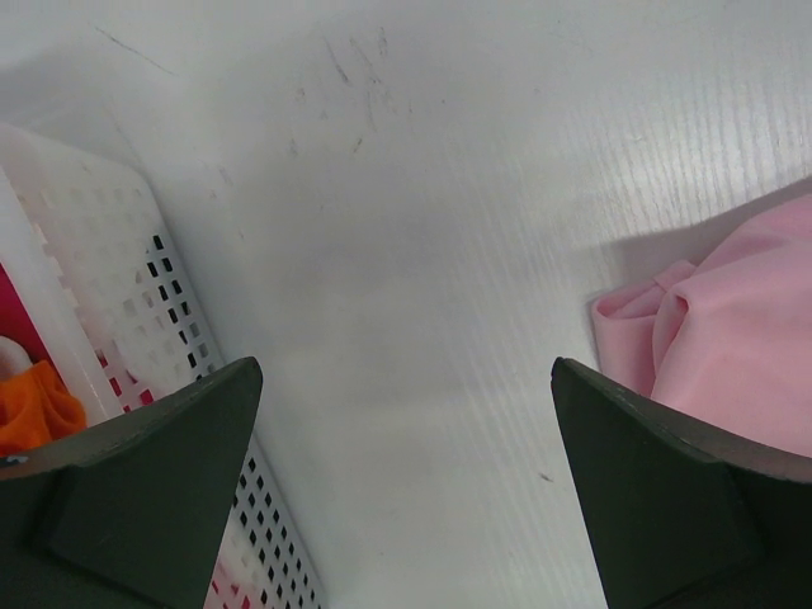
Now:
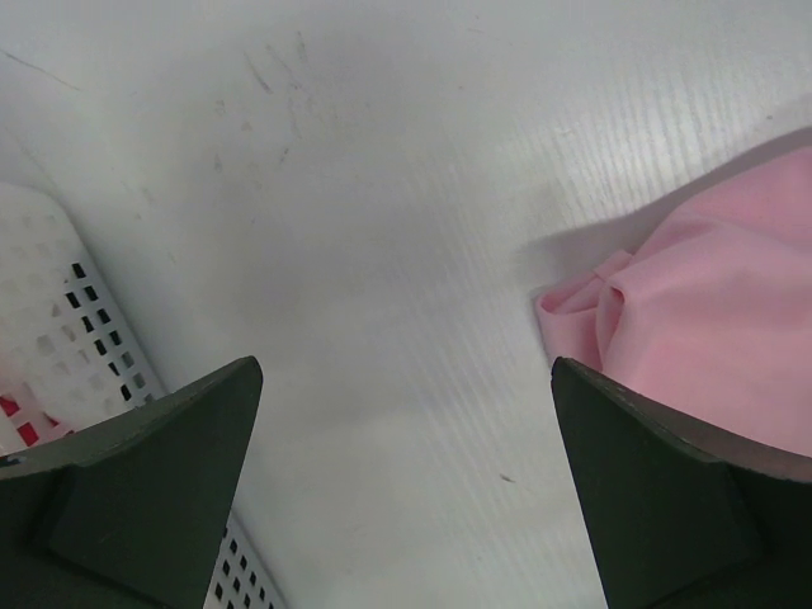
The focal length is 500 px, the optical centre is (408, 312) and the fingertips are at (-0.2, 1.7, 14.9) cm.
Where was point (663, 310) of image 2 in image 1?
[724, 323]
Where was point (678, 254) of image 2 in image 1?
[748, 267]
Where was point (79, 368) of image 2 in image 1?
[155, 333]
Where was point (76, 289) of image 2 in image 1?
[155, 260]
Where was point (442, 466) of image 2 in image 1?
[481, 458]
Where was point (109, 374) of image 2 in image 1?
[179, 342]
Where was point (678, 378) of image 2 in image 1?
[730, 394]
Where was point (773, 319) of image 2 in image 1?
out of view
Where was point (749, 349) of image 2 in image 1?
[811, 370]
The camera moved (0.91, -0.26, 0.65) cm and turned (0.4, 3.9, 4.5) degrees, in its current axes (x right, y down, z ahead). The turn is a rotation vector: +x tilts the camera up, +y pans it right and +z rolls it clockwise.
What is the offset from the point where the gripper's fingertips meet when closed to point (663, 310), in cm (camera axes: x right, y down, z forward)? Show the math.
Same point in image 1: (724, 323)
Lens distortion: small, but the shift is too small to rely on once the turn is undone
Estimated depth ~ 16.0 cm
Right of the camera = (x - centre x) * depth / focal length = (663 - 408) * 16.0 / 500 = 8.2 cm
Down from the camera = (y - centre y) * depth / focal length = (310 - 312) * 16.0 / 500 = -0.1 cm
Offset = (right, down, depth) - fingertips = (8.2, -0.1, 16.0) - (-0.2, 1.7, 14.9) = (8.4, -1.8, 1.1) cm
Would closing now pinch that exact spot? no
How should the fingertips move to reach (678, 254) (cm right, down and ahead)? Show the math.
Same point in image 1: (748, 267)
Lens distortion: small, but the shift is too small to rely on once the turn is undone
Estimated depth ~ 15.4 cm
Right of the camera = (x - centre x) * depth / focal length = (678 - 408) * 15.4 / 500 = 8.3 cm
Down from the camera = (y - centre y) * depth / focal length = (254 - 312) * 15.4 / 500 = -1.8 cm
Offset = (right, down, depth) - fingertips = (8.3, -1.8, 15.4) - (-0.2, 1.7, 14.9) = (8.5, -3.5, 0.5) cm
Would closing now pinch that exact spot? no
